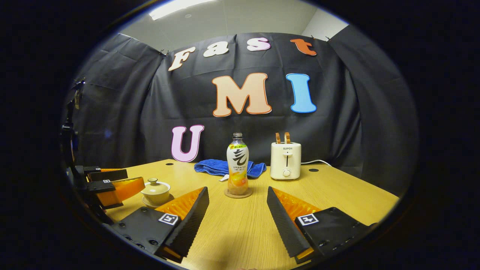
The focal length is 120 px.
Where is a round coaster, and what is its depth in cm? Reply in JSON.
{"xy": [227, 193], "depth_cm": 35.0}
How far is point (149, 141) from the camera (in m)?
0.829
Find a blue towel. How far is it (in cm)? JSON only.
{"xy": [212, 166], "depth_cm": 61.2}
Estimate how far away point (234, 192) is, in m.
0.341
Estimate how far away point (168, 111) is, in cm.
90.2
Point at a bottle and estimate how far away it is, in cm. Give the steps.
Pixel: (237, 150)
Opposite edges: (227, 163), (247, 163)
Span in the image = 247 - 227 = 20 px
Real span ~ 5.8 cm
Distance = focal length * real span / span in the image = 120 * 5.8 / 20 = 34.8 cm
